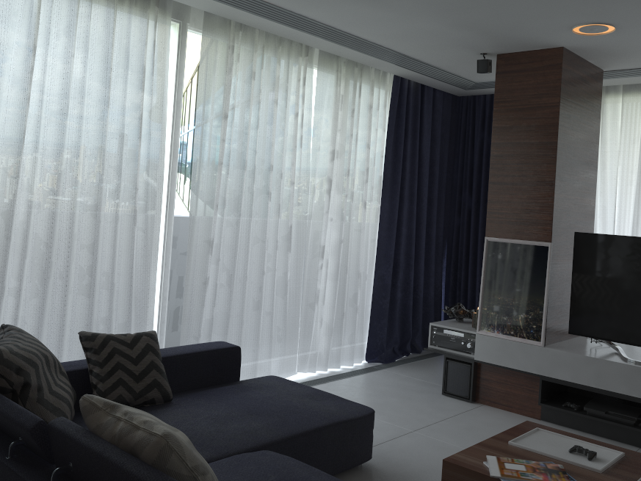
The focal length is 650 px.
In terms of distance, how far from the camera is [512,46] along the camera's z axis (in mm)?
4436

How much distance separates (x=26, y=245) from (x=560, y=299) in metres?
3.47

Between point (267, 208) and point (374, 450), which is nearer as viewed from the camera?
point (374, 450)

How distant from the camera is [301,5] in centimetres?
384

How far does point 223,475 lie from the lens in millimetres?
2500

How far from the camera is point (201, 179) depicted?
433cm

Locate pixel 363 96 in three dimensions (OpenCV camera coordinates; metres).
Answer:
(0.36, -1.23, 5.47)

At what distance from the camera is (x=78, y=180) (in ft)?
12.2

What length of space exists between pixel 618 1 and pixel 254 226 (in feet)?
8.96

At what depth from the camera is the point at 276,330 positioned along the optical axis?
4943mm

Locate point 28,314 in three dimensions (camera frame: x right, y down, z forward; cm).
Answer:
(-159, 40, 360)

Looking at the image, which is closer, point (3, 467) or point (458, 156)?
point (3, 467)

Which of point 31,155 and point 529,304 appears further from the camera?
point 529,304

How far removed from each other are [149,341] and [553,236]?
108 inches

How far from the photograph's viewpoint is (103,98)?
12.2 feet

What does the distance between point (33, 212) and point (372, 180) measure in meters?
2.90

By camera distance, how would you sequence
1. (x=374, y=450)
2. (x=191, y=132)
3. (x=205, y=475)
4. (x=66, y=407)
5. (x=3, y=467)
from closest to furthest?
1. (x=205, y=475)
2. (x=3, y=467)
3. (x=66, y=407)
4. (x=374, y=450)
5. (x=191, y=132)

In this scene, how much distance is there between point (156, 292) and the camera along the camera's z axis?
169 inches

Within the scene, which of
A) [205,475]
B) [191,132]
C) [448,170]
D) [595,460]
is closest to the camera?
[205,475]

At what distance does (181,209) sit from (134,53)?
1.10 m

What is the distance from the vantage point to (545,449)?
2.92 m

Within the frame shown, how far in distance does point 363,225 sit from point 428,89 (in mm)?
1594

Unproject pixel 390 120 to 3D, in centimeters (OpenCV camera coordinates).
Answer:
(63, -107, 571)
